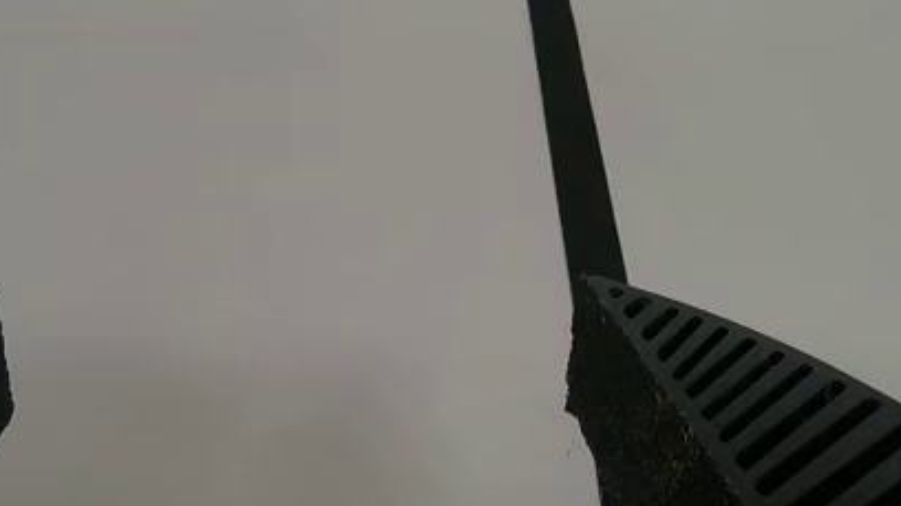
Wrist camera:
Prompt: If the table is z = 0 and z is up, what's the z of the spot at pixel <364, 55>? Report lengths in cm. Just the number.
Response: 0.0

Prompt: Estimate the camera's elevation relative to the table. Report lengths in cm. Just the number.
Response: 27.7

